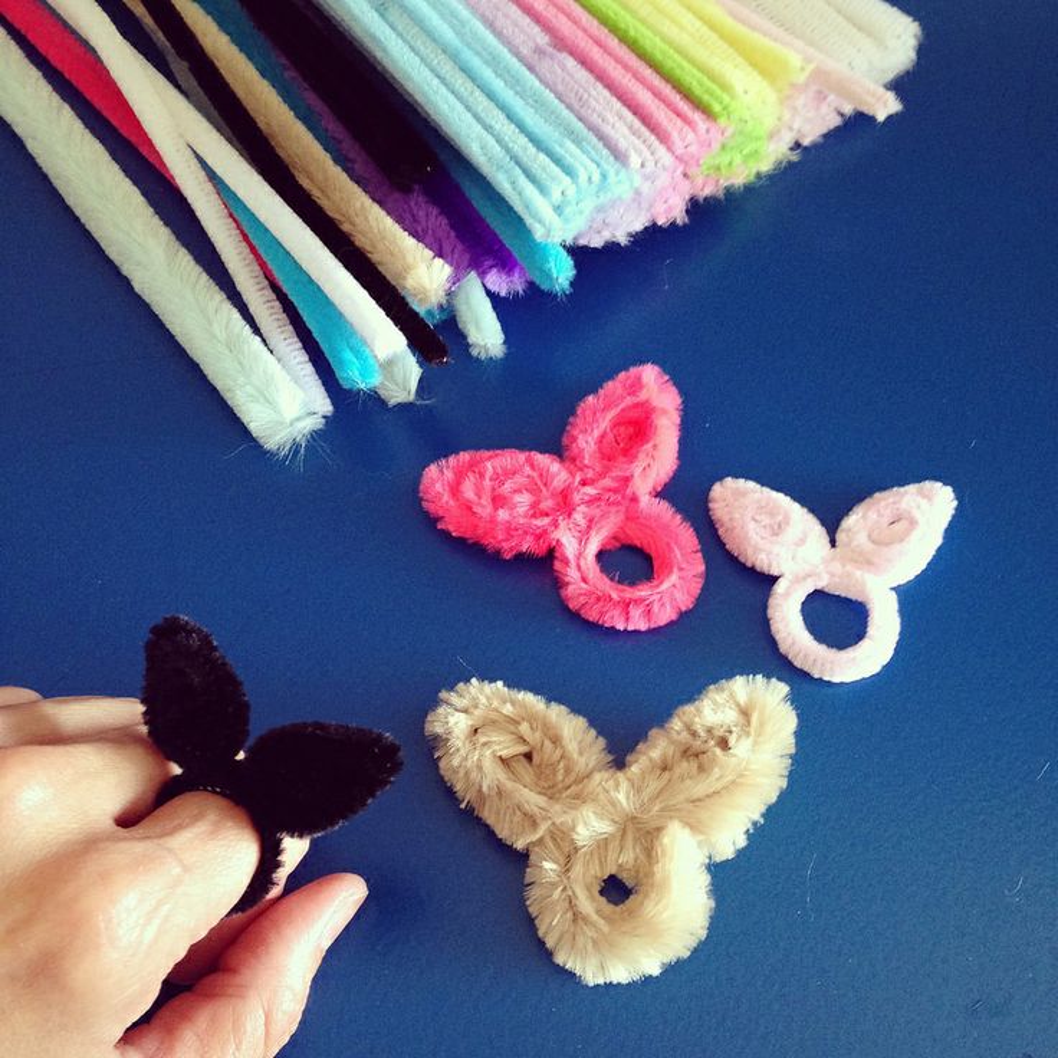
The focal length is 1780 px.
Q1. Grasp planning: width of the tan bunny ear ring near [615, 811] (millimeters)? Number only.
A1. 68

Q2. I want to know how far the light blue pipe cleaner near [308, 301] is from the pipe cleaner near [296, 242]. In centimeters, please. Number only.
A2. 1.6

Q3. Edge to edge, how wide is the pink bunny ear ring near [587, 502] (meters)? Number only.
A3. 0.067

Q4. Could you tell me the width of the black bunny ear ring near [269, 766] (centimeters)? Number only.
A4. 4.8

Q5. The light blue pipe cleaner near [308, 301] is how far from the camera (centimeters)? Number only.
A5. 45.0

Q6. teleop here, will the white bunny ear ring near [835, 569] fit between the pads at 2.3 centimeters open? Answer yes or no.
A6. No

